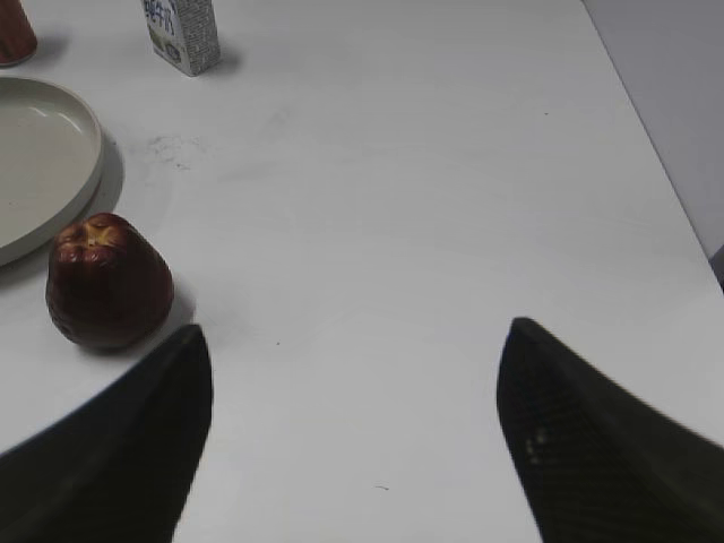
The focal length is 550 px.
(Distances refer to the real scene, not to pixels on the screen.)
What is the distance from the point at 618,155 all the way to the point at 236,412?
370 millimetres

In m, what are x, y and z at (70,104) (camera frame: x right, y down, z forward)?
(-0.249, -0.124, 0.475)

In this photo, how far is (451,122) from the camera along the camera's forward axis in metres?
0.504

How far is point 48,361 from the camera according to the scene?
0.358 meters

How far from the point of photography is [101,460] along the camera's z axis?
0.070 m

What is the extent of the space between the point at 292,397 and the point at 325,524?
0.245 feet

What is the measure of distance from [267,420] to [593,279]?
24.4cm

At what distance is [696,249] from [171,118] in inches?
17.63

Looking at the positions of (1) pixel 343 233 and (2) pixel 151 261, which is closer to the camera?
(2) pixel 151 261

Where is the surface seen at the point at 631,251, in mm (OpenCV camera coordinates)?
(198, 1, 413)

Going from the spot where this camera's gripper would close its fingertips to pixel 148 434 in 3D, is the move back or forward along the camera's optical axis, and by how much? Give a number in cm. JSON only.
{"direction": "back", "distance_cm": 3.8}

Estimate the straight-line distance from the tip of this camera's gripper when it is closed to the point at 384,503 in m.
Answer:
0.217

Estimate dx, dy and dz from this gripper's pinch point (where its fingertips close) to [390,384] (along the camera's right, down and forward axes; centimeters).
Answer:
(1.8, 5.8, 22.8)

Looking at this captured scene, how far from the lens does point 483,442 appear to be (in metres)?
0.327

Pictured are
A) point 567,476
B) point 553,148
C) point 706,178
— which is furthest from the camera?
point 553,148

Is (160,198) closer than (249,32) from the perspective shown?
Yes

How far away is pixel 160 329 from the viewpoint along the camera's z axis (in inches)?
14.66

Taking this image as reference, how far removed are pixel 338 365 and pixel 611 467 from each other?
0.936 ft

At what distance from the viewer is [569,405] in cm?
9.2

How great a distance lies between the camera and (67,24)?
0.604 meters

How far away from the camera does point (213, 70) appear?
0.553 meters

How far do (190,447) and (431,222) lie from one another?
0.343 metres

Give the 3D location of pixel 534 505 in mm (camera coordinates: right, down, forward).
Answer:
(32, 49, 107)

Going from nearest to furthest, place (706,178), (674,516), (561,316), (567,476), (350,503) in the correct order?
(674,516), (567,476), (350,503), (561,316), (706,178)

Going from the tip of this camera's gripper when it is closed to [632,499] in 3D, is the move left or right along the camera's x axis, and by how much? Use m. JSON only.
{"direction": "right", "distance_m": 0.036}

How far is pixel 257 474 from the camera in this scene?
1.035 feet

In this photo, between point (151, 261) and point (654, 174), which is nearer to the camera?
point (151, 261)
